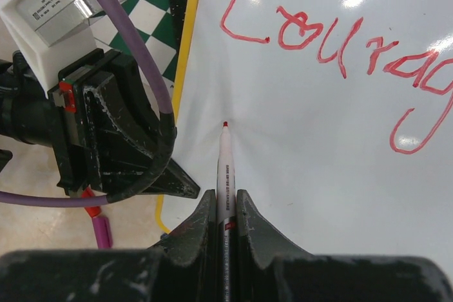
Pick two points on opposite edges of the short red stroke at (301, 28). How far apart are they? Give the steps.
Actual size ≈ 2.3 cm
Edge pixels: (280, 28), (323, 28)
Size in the image = 323 - 280 = 43 px
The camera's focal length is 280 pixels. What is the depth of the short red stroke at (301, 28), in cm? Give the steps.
Distance from the camera = focal length · actual size / size in the image = 280 · 2.3 / 43 = 15.0 cm
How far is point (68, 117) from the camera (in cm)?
17.7
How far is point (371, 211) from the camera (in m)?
0.221
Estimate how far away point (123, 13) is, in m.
0.118
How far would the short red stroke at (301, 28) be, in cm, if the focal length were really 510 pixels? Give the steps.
Distance from the camera = focal length · actual size / size in the image = 510 · 2.3 / 43 = 27.3 cm
